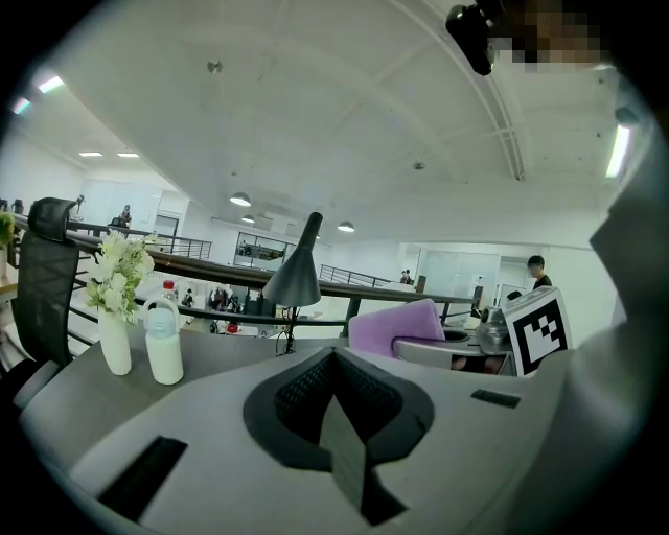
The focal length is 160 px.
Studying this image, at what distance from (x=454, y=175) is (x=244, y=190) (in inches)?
220.81

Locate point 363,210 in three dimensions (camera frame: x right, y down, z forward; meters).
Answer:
(0.941, -1.876, 4.935)

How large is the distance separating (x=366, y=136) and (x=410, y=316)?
328.4cm

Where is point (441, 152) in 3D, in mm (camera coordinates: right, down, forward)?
(1951, -2113, 2153)

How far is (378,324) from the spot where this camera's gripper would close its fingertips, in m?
0.103

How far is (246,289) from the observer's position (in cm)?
675.1

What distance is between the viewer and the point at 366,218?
508.1 centimetres

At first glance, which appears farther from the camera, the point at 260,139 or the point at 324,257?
the point at 324,257

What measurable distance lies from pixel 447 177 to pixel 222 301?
7.996 m

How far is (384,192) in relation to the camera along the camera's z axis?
3.917 m

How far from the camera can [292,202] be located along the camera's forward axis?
5081 millimetres

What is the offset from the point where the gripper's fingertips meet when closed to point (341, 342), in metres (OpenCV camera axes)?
(0.026, 0.315, 0.623)

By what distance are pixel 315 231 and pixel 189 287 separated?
6.836m

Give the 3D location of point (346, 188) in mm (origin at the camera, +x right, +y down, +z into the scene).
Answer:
(329, -2166, 4025)

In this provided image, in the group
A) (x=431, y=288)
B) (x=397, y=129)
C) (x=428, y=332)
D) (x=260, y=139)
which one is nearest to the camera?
(x=428, y=332)

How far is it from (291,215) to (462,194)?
219.45 inches

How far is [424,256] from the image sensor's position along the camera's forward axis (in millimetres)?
4816

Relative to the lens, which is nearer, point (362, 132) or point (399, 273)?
point (362, 132)

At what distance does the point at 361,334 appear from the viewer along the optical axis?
0.209 m

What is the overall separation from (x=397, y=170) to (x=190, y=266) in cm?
384.3

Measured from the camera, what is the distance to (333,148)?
2.755 metres

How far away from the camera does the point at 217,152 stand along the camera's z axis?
8.096 feet

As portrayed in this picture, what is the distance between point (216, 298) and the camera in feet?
17.176

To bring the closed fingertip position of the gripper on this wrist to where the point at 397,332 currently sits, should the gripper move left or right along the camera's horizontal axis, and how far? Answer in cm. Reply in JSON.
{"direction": "right", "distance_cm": 7.2}

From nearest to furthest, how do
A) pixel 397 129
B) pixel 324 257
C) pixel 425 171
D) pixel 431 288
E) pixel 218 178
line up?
pixel 397 129 → pixel 425 171 → pixel 218 178 → pixel 431 288 → pixel 324 257

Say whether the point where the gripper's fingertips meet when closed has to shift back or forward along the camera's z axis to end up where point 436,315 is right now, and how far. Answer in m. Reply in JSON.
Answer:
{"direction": "forward", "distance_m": 0.062}

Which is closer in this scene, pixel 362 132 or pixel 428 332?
pixel 428 332
